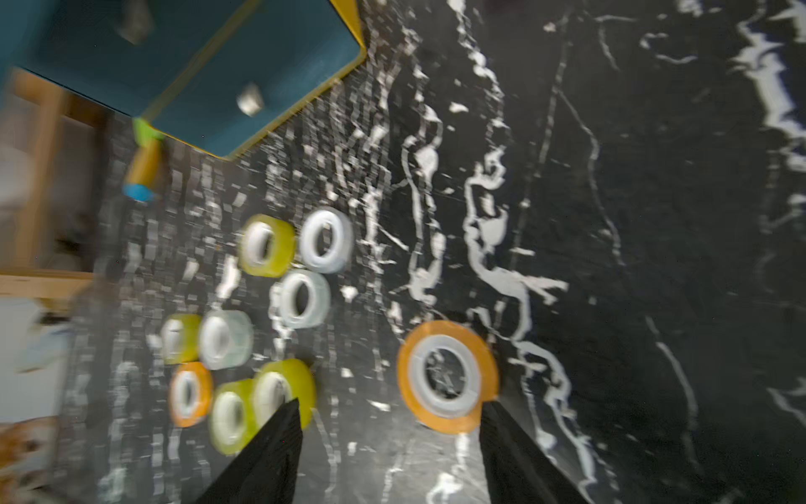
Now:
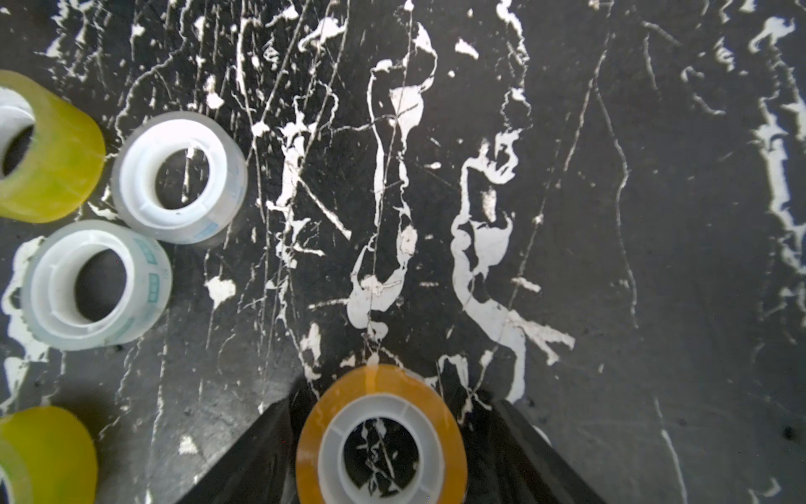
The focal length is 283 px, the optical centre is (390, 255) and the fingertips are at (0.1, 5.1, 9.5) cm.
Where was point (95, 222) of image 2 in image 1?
[296, 270]
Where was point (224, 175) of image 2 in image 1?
[341, 232]
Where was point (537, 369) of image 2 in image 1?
[538, 309]
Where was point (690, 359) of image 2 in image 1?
[684, 281]
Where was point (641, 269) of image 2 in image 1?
[620, 218]
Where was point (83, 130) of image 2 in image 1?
[286, 229]
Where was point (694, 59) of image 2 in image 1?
[654, 24]
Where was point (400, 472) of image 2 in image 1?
[455, 383]
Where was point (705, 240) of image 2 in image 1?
[687, 176]
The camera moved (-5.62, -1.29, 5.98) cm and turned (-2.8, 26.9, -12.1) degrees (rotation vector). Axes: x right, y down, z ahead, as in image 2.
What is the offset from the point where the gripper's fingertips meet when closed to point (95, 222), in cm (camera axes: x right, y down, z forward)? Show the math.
In image 1: (296, 270)
Lens distortion: small, but non-square pixels can throw off triangulation
Depth ≈ 9.9 cm
Right of the camera = (x - centre x) * depth / focal length = (95 - 390) * 9.9 / 283 = -10.3 cm
Down from the camera = (y - centre y) * depth / focal length = (222 - 255) * 9.9 / 283 = -1.2 cm
From the fingertips = (right, down, depth) - fingertips = (-10.3, -1.2, 9.9) - (0.1, 5.1, 9.5) = (-10.4, -6.3, 0.4) cm
Between the fingers? no
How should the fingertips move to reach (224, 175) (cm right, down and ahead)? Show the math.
In image 1: (341, 232)
Lens distortion: small, but non-square pixels can throw off triangulation
Depth ≈ 10.3 cm
Right of the camera ≈ -6.1 cm
Down from the camera ≈ -2.7 cm
From the fingertips = (right, down, depth) - fingertips = (-6.1, -2.7, 10.3) - (0.1, 5.1, 9.5) = (-6.2, -7.8, 0.8) cm
Between the fingers? no
